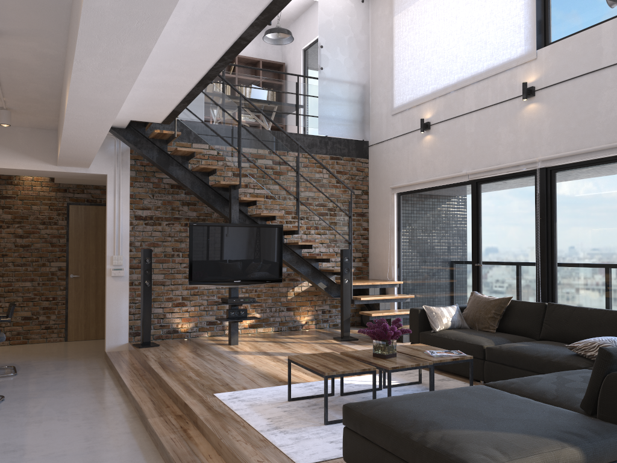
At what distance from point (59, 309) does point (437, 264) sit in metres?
5.65

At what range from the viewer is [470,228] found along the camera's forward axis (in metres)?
6.61

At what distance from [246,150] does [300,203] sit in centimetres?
98

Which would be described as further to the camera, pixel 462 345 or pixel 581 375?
pixel 462 345

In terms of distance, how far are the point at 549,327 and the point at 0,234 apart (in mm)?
7356

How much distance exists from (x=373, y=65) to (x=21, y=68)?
5.50 metres

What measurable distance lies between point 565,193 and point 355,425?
3.86 m

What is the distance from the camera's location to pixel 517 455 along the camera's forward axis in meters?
2.15

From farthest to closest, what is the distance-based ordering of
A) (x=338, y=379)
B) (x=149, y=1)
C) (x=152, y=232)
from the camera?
(x=152, y=232) > (x=338, y=379) > (x=149, y=1)

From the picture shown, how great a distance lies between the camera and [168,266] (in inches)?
281

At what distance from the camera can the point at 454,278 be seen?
270 inches

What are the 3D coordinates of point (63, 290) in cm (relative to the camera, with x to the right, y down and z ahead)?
(-374, 78, 816)

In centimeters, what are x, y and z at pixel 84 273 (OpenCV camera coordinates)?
(-348, 52, 828)

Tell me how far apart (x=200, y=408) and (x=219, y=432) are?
582 millimetres

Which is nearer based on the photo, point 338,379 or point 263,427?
point 263,427

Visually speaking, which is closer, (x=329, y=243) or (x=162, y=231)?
(x=162, y=231)

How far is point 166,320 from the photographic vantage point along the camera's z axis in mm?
7110

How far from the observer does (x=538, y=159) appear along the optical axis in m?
5.57

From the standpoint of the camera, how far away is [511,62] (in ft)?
19.5

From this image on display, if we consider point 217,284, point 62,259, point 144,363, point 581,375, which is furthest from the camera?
point 62,259

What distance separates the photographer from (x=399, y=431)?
245 cm

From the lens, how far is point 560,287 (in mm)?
5481

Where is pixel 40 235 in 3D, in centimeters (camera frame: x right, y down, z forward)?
(-403, -6, 804)
